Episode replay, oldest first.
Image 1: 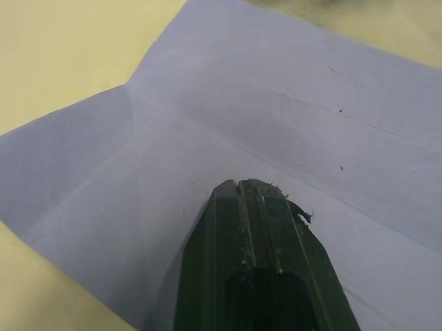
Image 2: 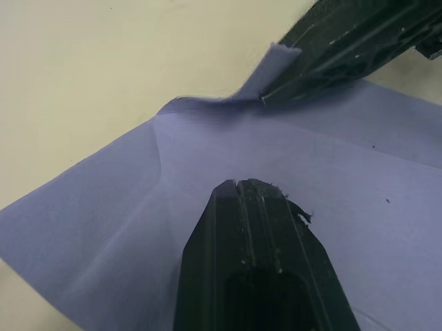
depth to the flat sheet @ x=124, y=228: 8.8 centimetres
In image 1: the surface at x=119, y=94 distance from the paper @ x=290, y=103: 7.3 centimetres
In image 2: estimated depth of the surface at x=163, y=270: 8.0 centimetres
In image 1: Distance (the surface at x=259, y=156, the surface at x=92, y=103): 7.0 centimetres
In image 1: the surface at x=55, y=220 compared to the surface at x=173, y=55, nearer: The surface at x=55, y=220
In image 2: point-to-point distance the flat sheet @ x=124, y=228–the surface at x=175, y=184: 2.5 centimetres
